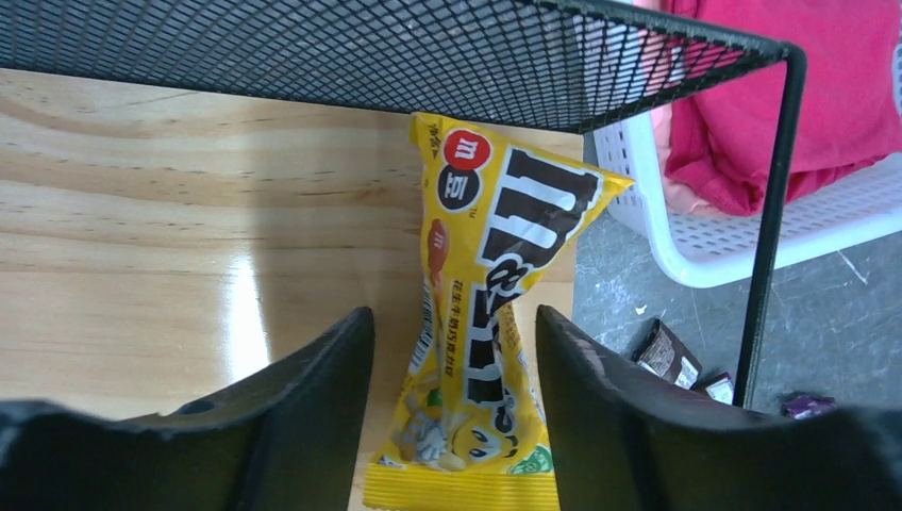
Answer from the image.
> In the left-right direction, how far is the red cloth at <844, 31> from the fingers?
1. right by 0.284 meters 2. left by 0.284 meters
1
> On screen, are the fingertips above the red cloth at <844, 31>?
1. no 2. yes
1
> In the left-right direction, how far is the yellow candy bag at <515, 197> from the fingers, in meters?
right by 0.015 meters
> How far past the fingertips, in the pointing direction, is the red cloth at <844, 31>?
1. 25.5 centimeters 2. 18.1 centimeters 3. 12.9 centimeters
1
